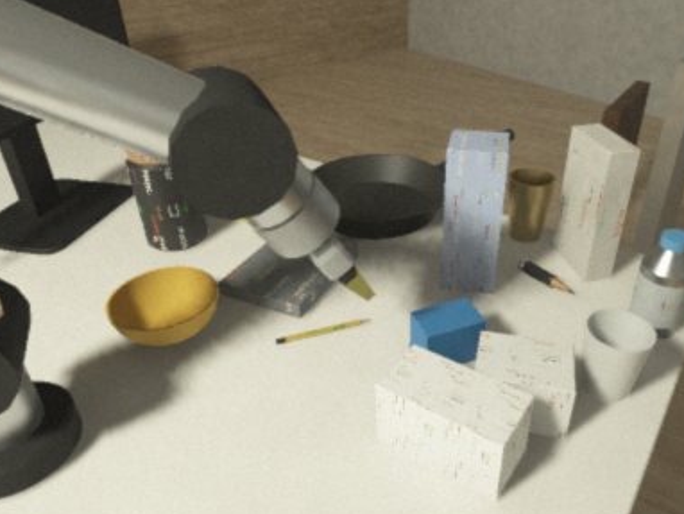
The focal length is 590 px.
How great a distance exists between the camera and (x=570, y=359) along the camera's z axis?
1.820 ft

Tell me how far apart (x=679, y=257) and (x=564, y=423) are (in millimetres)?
233

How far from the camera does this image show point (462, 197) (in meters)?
0.689

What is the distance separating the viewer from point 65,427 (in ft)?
1.864

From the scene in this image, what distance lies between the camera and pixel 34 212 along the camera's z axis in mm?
963

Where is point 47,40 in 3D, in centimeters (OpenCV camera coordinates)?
(-18.4, -13.7, 39.1)

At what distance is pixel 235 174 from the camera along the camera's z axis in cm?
43.2

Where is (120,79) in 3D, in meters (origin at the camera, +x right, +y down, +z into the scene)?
(-0.145, -0.118, 0.407)

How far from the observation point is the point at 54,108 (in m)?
0.405

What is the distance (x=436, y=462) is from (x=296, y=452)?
0.433ft

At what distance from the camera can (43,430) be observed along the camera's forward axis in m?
0.563

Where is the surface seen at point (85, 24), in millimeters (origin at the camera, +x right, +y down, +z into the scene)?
(-411, -378, 996)

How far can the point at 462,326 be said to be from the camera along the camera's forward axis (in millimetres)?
617

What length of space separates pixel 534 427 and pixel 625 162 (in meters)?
0.333

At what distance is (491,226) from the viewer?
2.292ft
